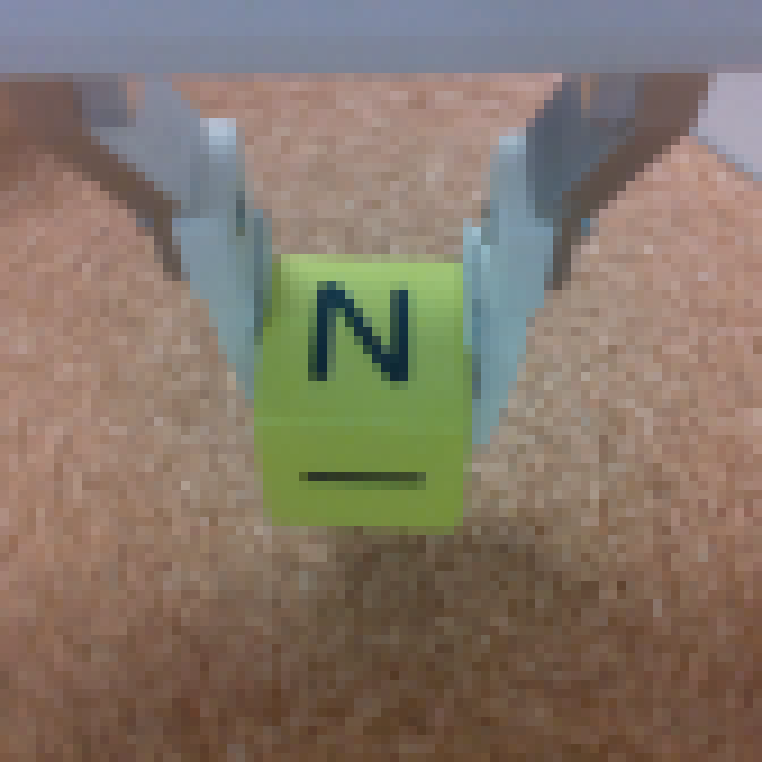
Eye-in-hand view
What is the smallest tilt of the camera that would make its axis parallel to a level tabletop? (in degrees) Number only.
51
